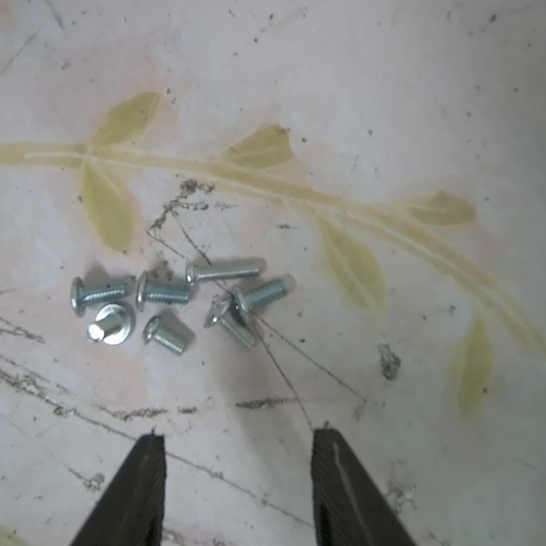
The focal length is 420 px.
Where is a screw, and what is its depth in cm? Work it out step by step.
Location: (160, 332)
Endpoints: (148, 322), (182, 353)
Span in the image = √((182 − 148)² + (353 − 322)²) = 46 px
Real span ≈ 1.4 cm
Distance from the camera = focal length × real span ÷ span in the image = 420 × 1.4 ÷ 46 = 12.8 cm
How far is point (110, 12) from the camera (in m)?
0.140
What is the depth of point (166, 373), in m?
0.130
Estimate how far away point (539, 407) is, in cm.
11.9
